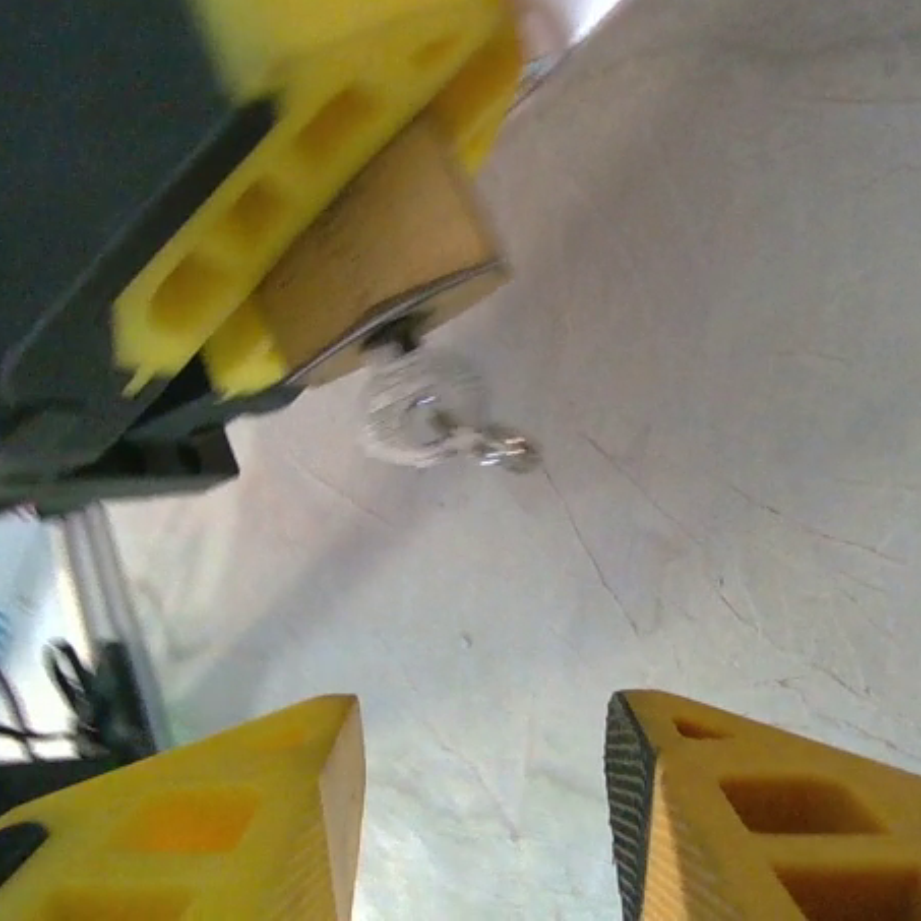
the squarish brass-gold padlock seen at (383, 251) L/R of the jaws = left
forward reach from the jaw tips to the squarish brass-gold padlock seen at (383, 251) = 23 millimeters
